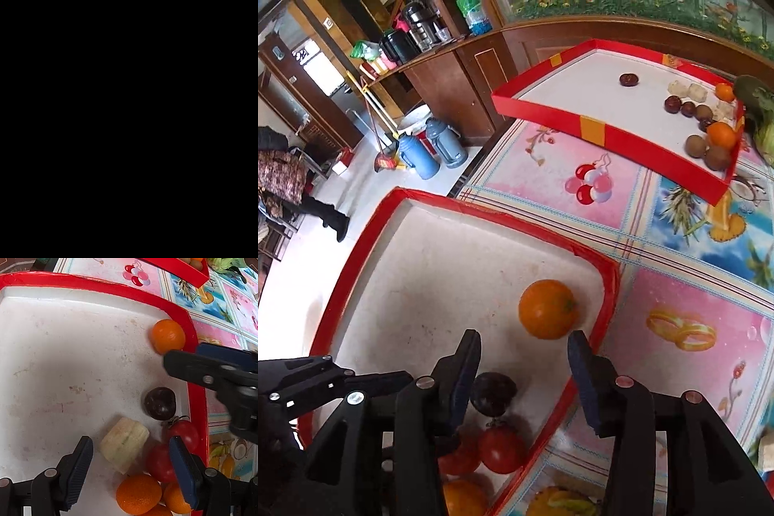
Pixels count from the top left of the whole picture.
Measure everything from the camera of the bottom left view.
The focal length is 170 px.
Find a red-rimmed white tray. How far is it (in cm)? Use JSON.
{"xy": [72, 280], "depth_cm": 11.8}
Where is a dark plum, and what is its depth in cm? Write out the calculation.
Position in the image: (160, 403)
Edge pixels: (142, 404), (176, 404)
Size in pixels = 176 - 142 = 34 px
Physical size ≈ 2.8 cm
Depth = focal length * physical size / size in pixels = 170 * 2.8 / 34 = 14.0 cm
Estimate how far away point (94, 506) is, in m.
0.115
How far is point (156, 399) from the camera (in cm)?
13.4
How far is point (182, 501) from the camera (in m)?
0.118
